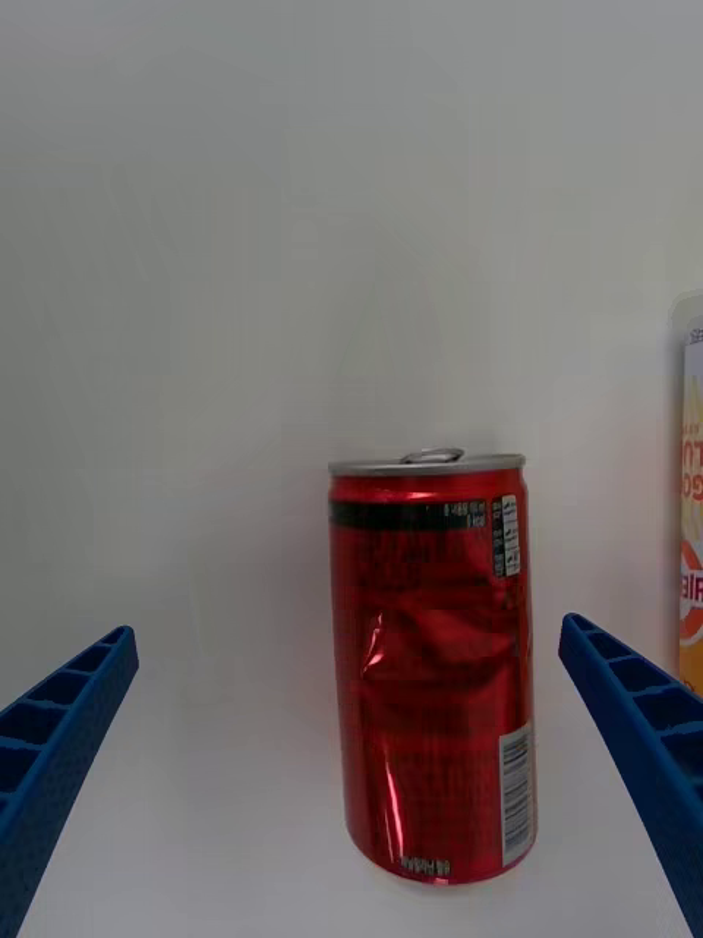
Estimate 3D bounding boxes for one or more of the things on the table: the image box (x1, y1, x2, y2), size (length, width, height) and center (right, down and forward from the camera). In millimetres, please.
red soda can: [330, 448, 536, 884]; [98, 46, 55]; [18, 46, 156] mm

